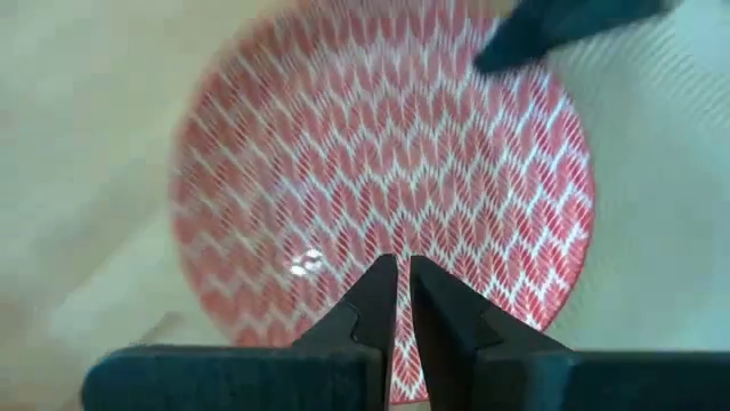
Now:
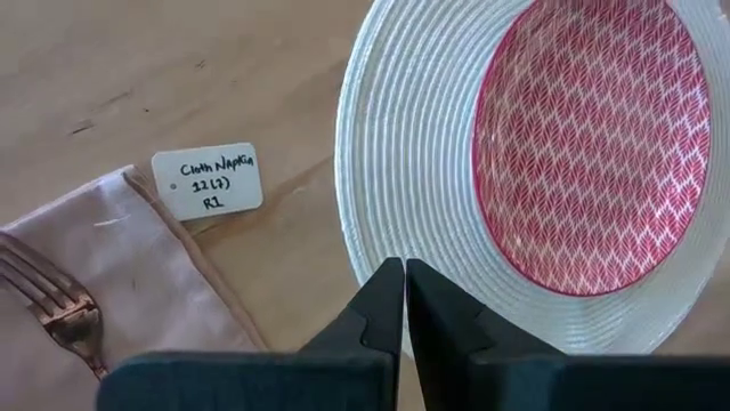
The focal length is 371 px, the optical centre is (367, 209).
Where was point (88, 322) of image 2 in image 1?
out of view
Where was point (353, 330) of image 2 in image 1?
on the gripper
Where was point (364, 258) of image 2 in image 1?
hidden
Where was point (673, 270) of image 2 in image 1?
out of view
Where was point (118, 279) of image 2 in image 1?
out of view
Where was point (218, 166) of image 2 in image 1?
hidden
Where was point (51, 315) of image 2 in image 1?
out of view
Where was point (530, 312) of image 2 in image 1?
out of view
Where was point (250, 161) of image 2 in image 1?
hidden
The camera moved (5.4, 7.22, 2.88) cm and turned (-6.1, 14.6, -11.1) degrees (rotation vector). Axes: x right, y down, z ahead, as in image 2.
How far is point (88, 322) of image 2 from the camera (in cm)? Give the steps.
Match in image 1: out of view, so can't triangulate
Depth by eye ≈ 18.6 cm
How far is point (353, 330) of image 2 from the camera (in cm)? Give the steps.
Match in image 1: it moves with the camera, so can't triangulate
Depth by eye ≈ 6.3 cm
